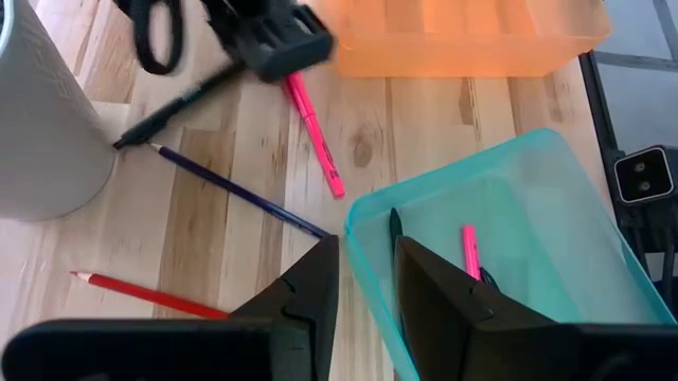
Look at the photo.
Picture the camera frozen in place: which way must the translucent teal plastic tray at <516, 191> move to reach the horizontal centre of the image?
Left

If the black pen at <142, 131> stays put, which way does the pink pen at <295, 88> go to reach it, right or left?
Left

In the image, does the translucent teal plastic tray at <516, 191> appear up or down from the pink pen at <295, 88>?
Down

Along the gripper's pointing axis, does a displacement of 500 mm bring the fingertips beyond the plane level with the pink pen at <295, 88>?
Yes

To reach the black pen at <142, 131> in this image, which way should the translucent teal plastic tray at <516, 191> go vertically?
Up

